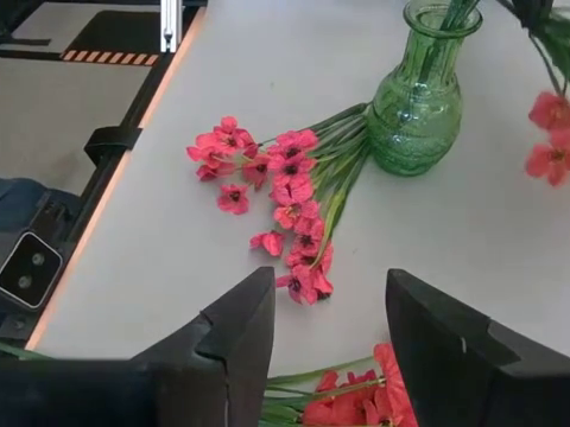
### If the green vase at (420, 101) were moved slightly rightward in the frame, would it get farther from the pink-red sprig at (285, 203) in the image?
yes

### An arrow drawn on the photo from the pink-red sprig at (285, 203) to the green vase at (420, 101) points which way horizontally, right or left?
right

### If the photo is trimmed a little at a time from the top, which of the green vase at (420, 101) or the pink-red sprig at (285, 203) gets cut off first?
the green vase

